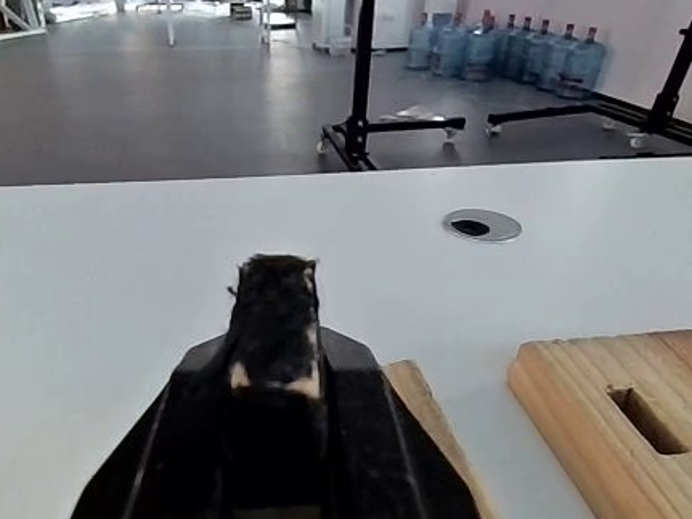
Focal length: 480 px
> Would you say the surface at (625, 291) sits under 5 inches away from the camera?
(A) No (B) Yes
(A) No
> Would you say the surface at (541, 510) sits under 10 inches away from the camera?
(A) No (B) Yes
(B) Yes
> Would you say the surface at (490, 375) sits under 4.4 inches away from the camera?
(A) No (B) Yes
(A) No
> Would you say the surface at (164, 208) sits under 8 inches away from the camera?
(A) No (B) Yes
(A) No
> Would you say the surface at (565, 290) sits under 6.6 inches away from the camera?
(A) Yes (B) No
(B) No
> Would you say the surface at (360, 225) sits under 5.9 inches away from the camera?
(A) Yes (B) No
(B) No
